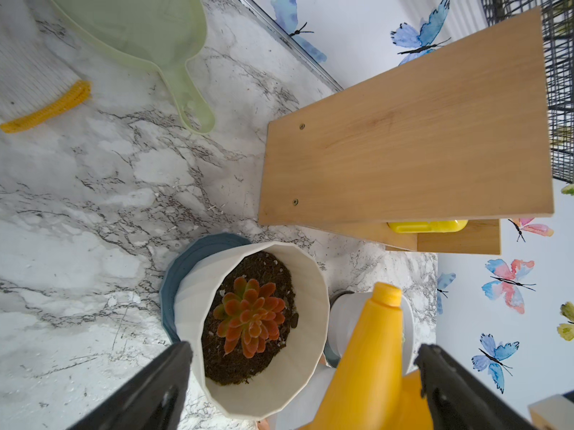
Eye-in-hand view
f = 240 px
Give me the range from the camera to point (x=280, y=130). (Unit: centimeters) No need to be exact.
35 cm, roughly.
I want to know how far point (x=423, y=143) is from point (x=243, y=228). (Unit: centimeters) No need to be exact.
That's roughly 24 cm.
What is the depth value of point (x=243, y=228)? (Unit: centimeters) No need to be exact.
It's about 34 cm away.
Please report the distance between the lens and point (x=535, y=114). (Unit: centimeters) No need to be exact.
16 cm from the camera.
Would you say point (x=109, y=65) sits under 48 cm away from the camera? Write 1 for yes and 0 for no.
1
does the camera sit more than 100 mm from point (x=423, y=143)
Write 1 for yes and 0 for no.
1
